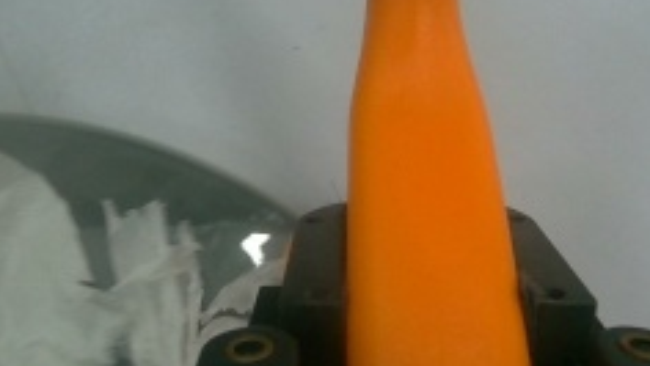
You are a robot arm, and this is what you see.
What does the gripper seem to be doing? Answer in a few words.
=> Holding an orange tool
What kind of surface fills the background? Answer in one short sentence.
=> It is a plain, pale grey or white surface.
What's the length of the vector from the surface at column 59, row 92 to the orange handle @ column 436, row 304? Use centimetres. Leave out the unit.
=> 16.9
Depth estimate for the orange handle @ column 436, row 304, please. Use centimetres. Leave out the unit.
=> 7.6
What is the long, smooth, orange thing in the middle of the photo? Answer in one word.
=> Handle
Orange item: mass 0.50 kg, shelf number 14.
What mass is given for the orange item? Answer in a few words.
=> 0.50 kg
